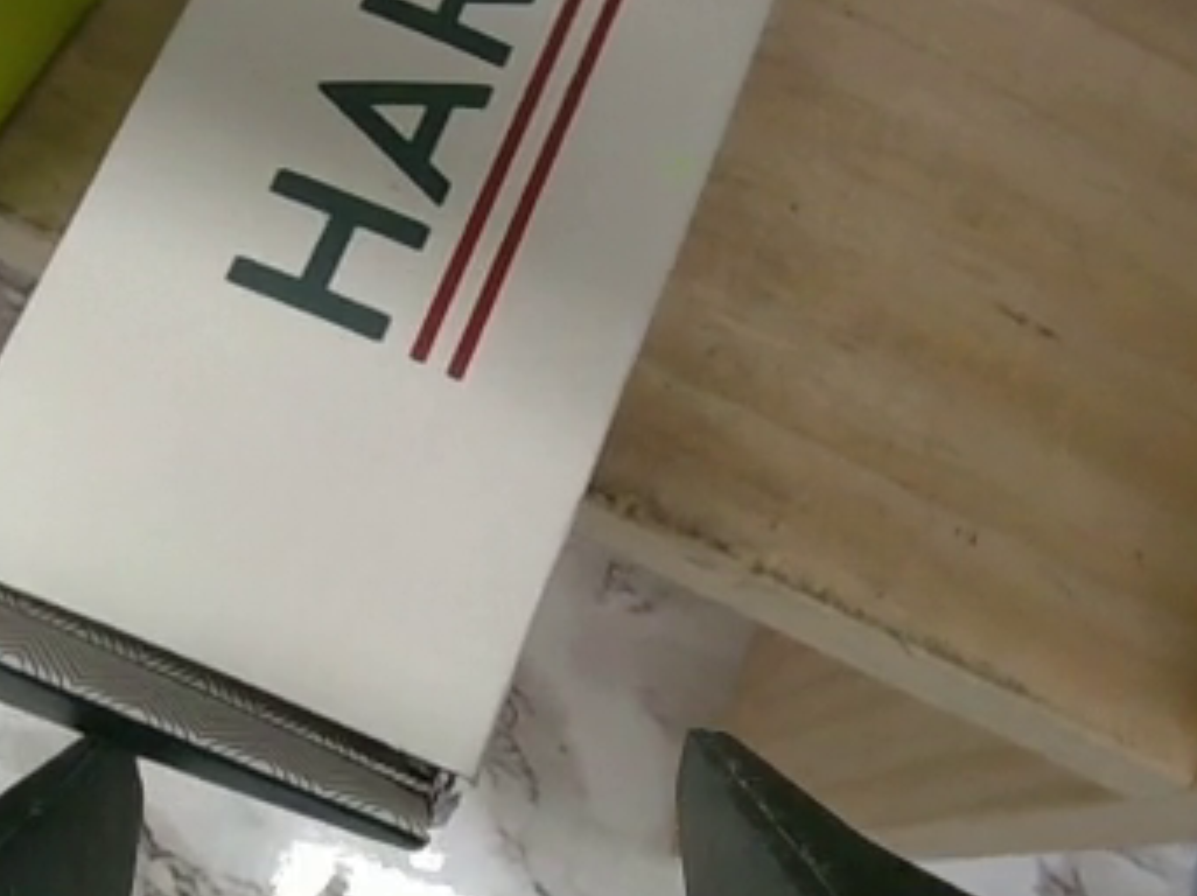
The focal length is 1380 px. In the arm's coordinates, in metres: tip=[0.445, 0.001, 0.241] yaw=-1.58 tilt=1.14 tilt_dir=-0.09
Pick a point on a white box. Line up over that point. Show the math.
White box: at (246, 516)
Spot straight below the gripper: (404, 766)
Gap right in the image ≈ -0.018 m
Gap up in the image ≈ 0.021 m
Image right, in the arm's axes = (cos(yaw), sin(yaw)) = (cos(-1.58), sin(-1.58)) = (-0.009, -1.000)
Image up, in the arm's axes = (-sin(yaw), cos(yaw)) = (1.000, -0.009)
Move = gap right × image right + gap up × image up = -0.018 × (-0.009, -1.000) + 0.021 × (1.000, -0.009) = (0.021, 0.018) m
Goal = tip + move = (0.445, 0.001) + (0.021, 0.018) = (0.466, 0.019) m
Distance to move = √(0.021² + 0.018²) = 0.028 m
Lined up to begin with (within 0.02 m)? 0.028 ≥ 0.02, so no
